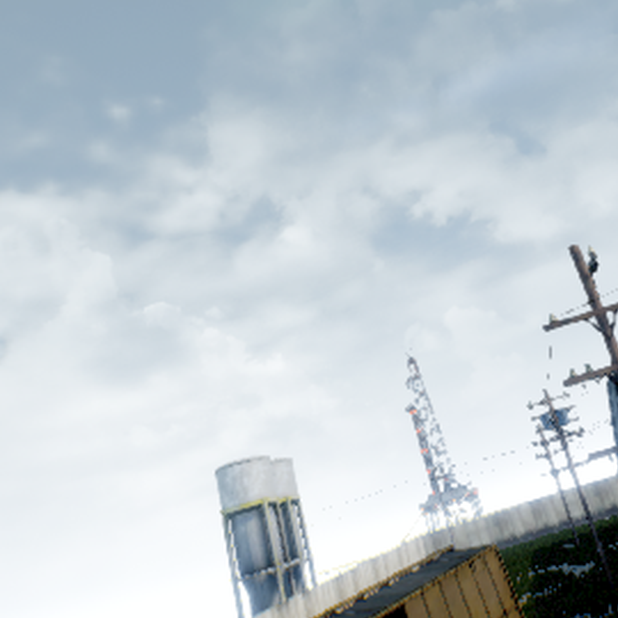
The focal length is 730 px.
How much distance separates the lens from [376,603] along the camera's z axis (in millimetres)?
18874

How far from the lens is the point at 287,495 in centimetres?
6251

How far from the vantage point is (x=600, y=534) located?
61.1m

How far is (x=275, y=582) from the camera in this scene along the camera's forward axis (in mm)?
56182

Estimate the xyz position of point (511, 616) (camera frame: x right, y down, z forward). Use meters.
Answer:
(5.90, 8.51, 21.59)

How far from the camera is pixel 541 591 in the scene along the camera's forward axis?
4225 centimetres

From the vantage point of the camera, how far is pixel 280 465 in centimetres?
6312

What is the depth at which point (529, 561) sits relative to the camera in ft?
190

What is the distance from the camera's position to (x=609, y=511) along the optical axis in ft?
251

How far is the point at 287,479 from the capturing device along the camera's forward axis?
63046mm
